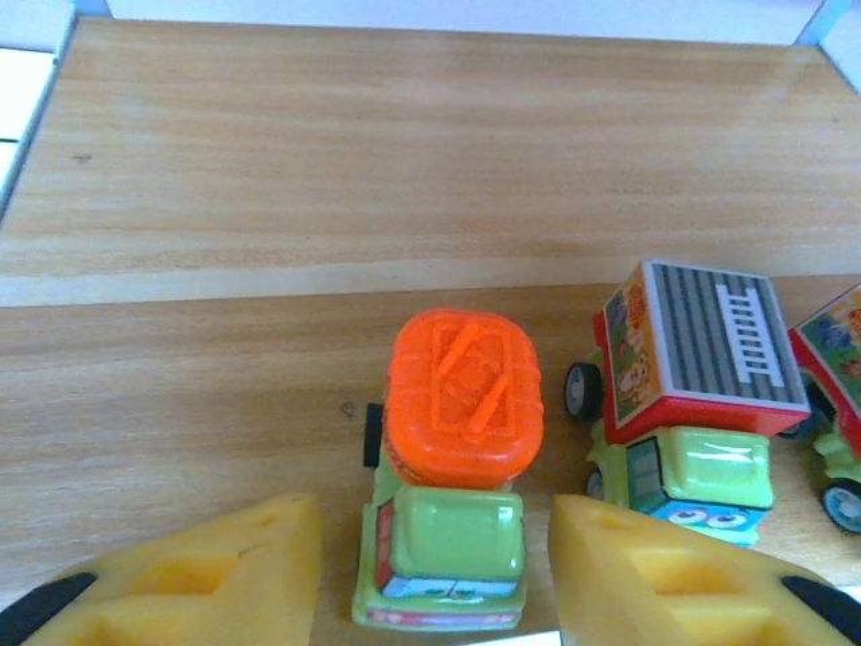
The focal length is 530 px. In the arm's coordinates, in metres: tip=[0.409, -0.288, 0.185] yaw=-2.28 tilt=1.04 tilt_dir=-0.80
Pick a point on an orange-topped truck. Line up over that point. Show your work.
Orange-topped truck: pixel (458, 458)
Spot straight below the gripper: (435, 519)
Error right in the image ~ 0.000 m
Error up in the image ~ 0.004 m
Image right, in the arm's axes = (cos(yaw), sin(yaw)) = (cos(-2.28), sin(-2.28)) = (-0.651, -0.759)
Image up, in the arm's axes = (-sin(yaw), cos(yaw)) = (0.759, -0.651)
Move = error right * image right + error up * image up = 0.000 * (-0.651, -0.759) + 0.004 * (0.759, -0.651) = (0.003, -0.003) m
New position = tip + move = (0.409, -0.288) + (0.003, -0.003) = (0.412, -0.291) m
Length of the move = sqrt(0.003**2 + (-0.003)**2) = 0.004 m
Lined up already (within 0.02 m)? 0.004 < 0.02, so yes
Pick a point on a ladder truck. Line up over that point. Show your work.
Ladder truck: pixel (686, 390)
Spot straight below the gripper: (435, 519)
Error right in the image ~ 0.037 m
Error up in the image ~ 0.016 m
Image right, in the arm's axes = (cos(yaw), sin(yaw)) = (cos(-2.28), sin(-2.28)) = (-0.651, -0.759)
Image up, in the arm's axes = (-sin(yaw), cos(yaw)) = (0.759, -0.651)
Move = error right * image right + error up * image up = 0.037 * (-0.651, -0.759) + 0.016 * (0.759, -0.651) = (-0.012, -0.038) m
New position = tip + move = (0.409, -0.288) + (-0.012, -0.038) = (0.397, -0.326) m
Length of the move = sqrt((-0.012)**2 + (-0.038)**2) = 0.040 m
Lined up already (within 0.02 m)? 0.040 >= 0.02, so no
